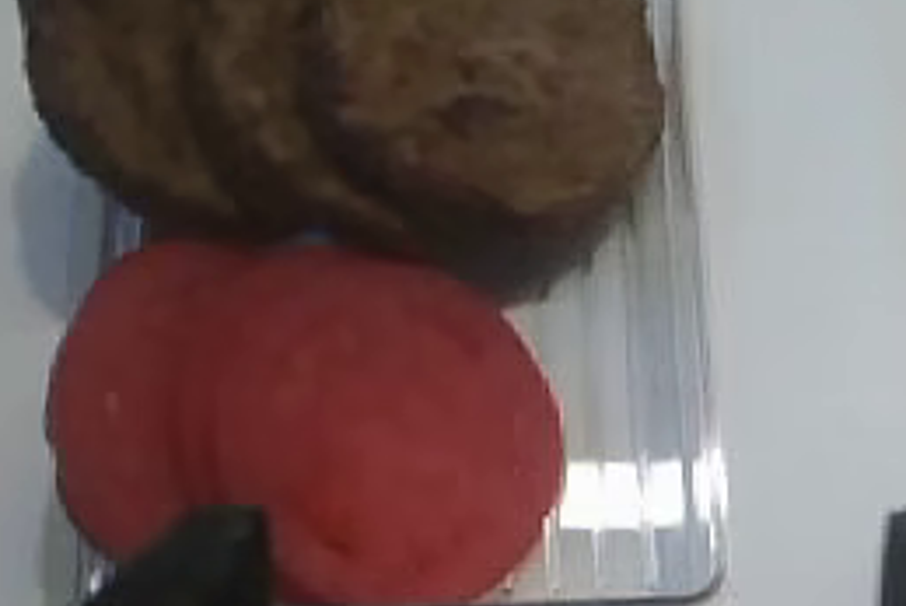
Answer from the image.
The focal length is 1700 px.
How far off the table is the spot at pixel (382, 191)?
46 millimetres.
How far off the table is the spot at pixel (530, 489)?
16 millimetres.
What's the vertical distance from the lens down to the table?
390 millimetres.
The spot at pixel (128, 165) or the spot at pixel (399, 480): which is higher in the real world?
The spot at pixel (128, 165).
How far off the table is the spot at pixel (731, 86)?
0 millimetres.
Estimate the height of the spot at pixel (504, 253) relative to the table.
22 millimetres.
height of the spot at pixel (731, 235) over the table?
0 millimetres.
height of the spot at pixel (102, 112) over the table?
71 millimetres.
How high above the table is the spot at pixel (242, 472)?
54 millimetres.
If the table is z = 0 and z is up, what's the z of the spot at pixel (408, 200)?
44 millimetres.
